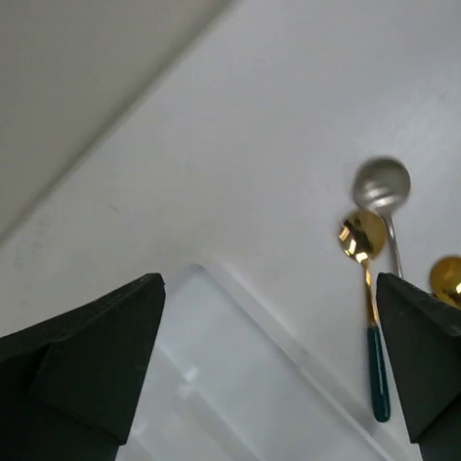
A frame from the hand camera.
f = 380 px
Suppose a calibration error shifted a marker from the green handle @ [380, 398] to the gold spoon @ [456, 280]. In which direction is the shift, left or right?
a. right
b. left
a
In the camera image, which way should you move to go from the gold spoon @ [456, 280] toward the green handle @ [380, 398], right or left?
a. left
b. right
a
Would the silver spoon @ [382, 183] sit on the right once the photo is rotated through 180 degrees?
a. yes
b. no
b
